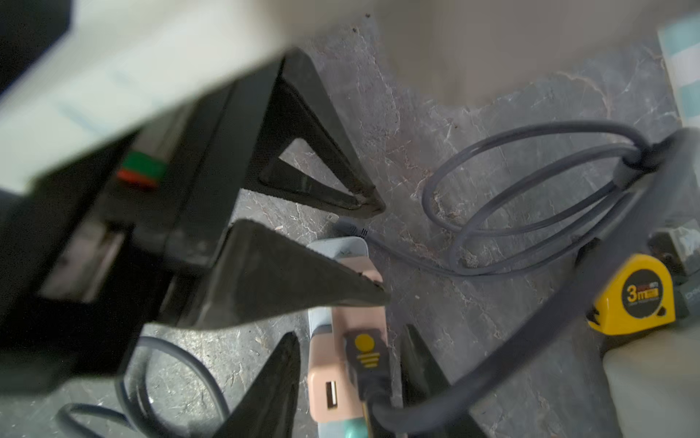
Operator: Determine the left-right offset of the yellow button from the fingertips. Tell me briefly.
Robot: 0.7 cm to the right, approximately.
Operator: What's the forward offset of the yellow button from the fingertips along the tool axis? Tell me briefly.
Robot: About 0.7 cm, forward only.
